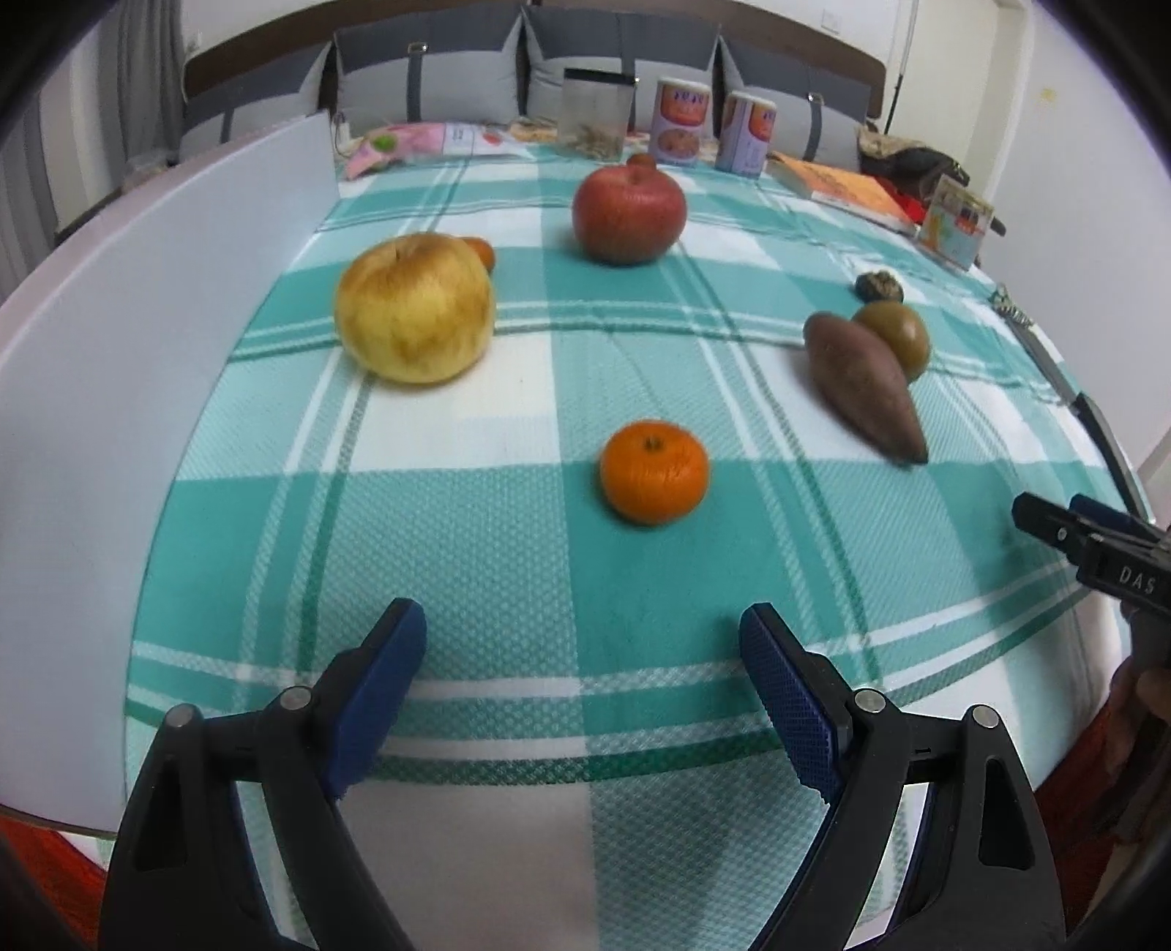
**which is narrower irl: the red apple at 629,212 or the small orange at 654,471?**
The small orange

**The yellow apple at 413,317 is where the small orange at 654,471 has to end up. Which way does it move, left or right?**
Left

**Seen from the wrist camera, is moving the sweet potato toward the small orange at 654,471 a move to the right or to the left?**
Left

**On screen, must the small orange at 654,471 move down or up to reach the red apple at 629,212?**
Up

